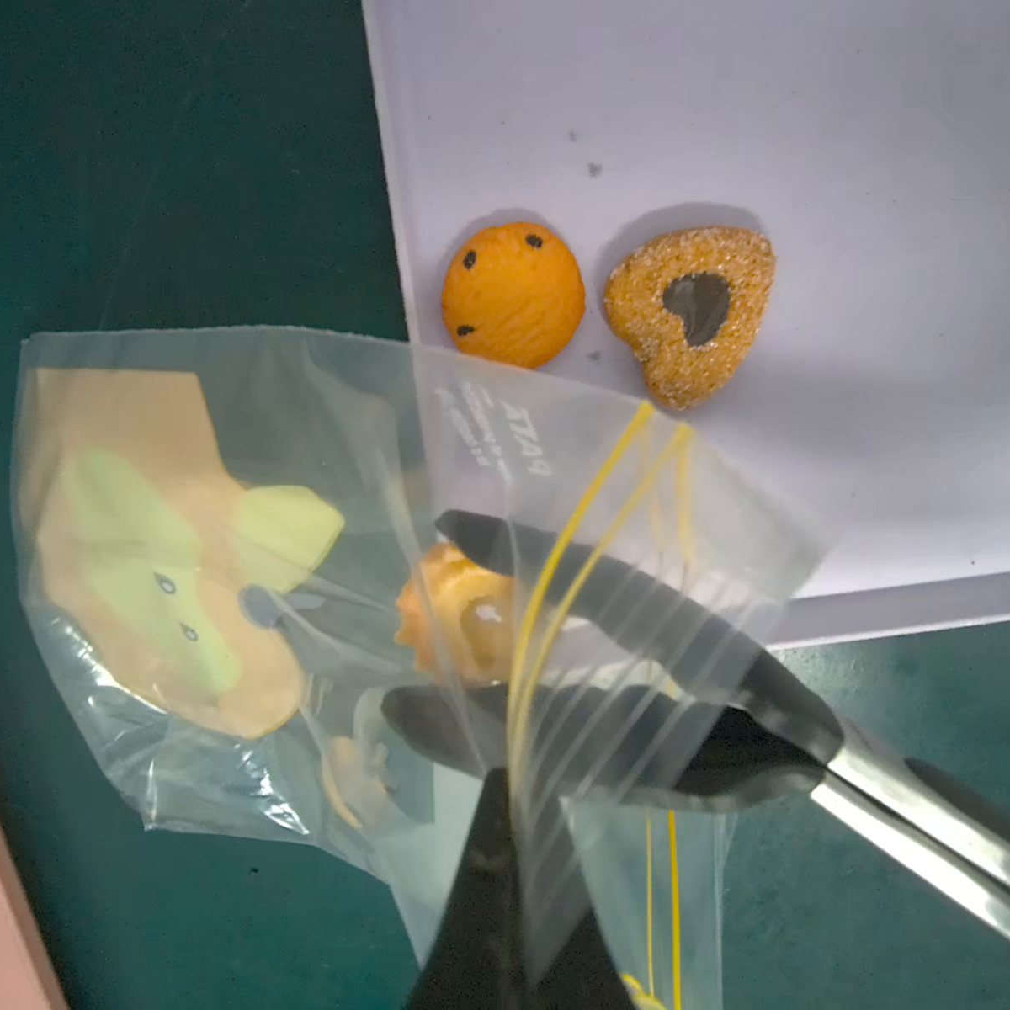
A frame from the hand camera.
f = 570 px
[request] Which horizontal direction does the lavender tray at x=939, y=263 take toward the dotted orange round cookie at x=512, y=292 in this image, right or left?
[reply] left
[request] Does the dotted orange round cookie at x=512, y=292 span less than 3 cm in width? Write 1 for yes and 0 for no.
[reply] 0
